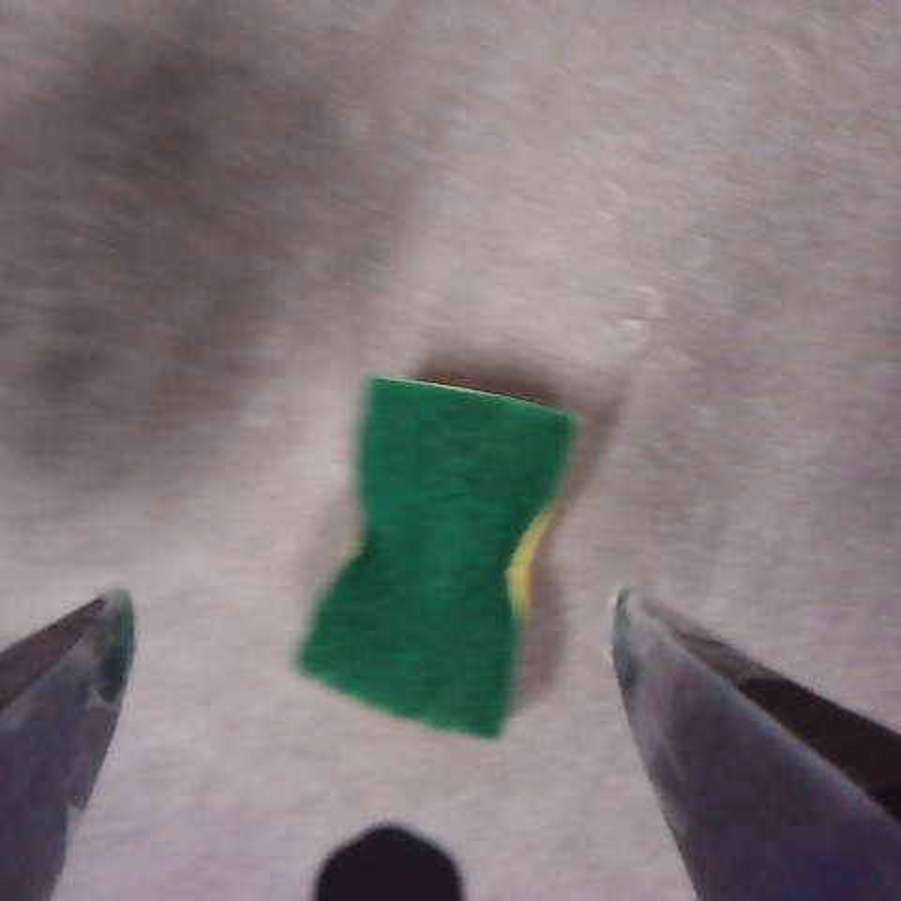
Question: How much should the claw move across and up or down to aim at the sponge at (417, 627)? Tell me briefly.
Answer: Just 13 millimetres right and 68 millimetres down.

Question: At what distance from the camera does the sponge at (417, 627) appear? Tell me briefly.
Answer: Somewhere near 251 millimetres.

